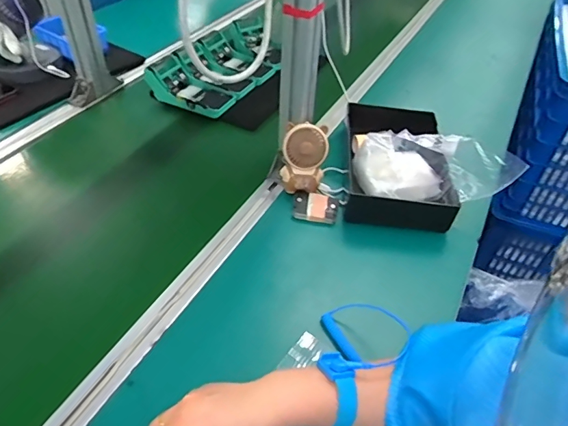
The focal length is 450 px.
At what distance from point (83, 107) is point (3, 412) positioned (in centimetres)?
54.6

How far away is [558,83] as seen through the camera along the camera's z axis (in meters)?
0.960

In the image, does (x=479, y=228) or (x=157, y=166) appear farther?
(x=157, y=166)

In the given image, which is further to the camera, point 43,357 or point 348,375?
point 43,357

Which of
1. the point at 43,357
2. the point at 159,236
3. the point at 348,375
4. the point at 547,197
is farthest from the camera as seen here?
the point at 547,197

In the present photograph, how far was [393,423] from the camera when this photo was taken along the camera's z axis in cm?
40.8

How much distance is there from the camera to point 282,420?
406 millimetres

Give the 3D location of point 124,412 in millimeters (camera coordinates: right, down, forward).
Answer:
(-166, 207, 463)

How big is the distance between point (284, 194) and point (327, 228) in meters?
0.090

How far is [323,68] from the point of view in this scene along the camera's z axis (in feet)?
2.643

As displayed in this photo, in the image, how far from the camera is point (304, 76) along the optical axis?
663 millimetres

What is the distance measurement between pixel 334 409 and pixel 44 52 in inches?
35.49

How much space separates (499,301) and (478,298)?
3.4 centimetres

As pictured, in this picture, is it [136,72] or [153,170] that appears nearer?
[153,170]

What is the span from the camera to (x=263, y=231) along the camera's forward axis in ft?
2.141

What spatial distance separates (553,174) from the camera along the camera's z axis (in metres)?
1.078

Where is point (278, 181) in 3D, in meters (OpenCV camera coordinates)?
(-0.008, -0.051, 0.731)

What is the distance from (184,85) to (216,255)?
16.66 inches

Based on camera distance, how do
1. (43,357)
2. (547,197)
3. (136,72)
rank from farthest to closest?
1. (547,197)
2. (136,72)
3. (43,357)

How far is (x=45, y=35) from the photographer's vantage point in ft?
3.092

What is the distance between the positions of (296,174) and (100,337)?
393 millimetres

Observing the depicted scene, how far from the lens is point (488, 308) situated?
30.19 inches

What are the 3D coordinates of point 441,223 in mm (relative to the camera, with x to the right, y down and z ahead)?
(231, 16, 651)
